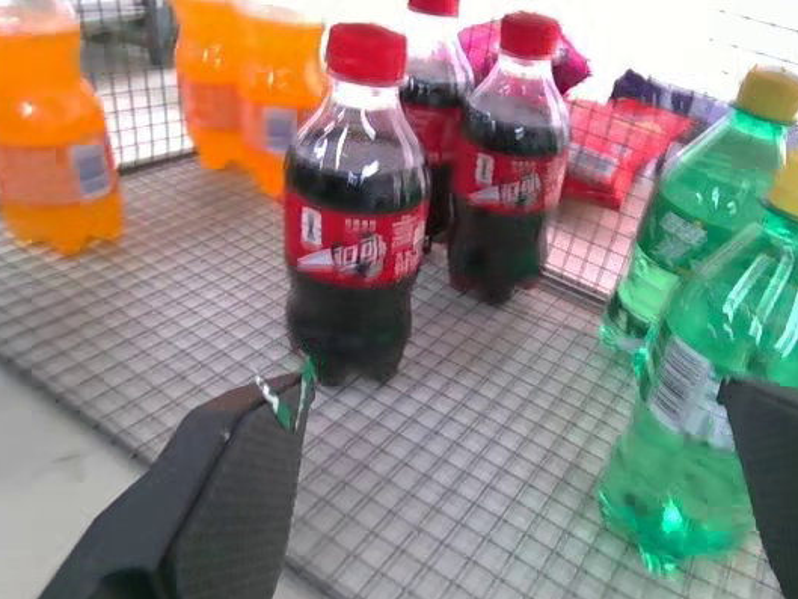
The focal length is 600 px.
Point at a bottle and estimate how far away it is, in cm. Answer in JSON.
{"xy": [356, 177], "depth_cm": 24.8}
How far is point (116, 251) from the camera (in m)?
0.37
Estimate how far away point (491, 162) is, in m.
0.33
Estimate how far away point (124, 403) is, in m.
0.27
